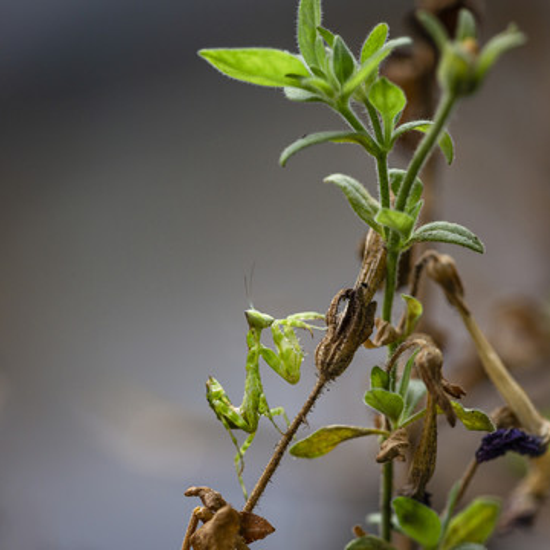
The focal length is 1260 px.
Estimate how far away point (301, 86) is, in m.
0.155
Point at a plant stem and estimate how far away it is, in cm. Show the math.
Position in the image: (283, 446)
Edges: (245, 511), (323, 378)
Apparent span = √((323 − 245)² + (511 − 378)²) = 154 px
Real span ≈ 1.9 cm
Distance from the camera = focal length × real span / apparent span = 1260 × 1.9 / 154 = 15.5 cm
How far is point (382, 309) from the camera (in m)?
0.162
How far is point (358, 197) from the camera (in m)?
0.158
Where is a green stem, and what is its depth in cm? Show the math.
Position in the image: (391, 373)
Edges: (385, 538), (391, 236)
Apparent span = √((391 − 385)² + (538 − 236)²) = 302 px
Real span ≈ 4.0 cm
Distance from the camera = focal length × real span / apparent span = 1260 × 4.0 / 302 = 16.7 cm
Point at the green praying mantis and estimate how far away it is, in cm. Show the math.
Position in the image: (252, 378)
Edges: (239, 483), (291, 315)
Apparent span = √((291 − 239)² + (483 − 315)²) = 176 px
Real span ≈ 2.4 cm
Distance from the camera = focal length × real span / apparent span = 1260 × 2.4 / 176 = 17.2 cm
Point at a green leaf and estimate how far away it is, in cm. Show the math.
Position in the image: (257, 66)
Edges: (199, 54), (307, 74)
Apparent span = √((307 − 199)² + (74 − 54)²) = 110 px
Real span ≈ 1.4 cm
Distance from the camera = focal length × real span / apparent span = 1260 × 1.4 / 110 = 16.0 cm
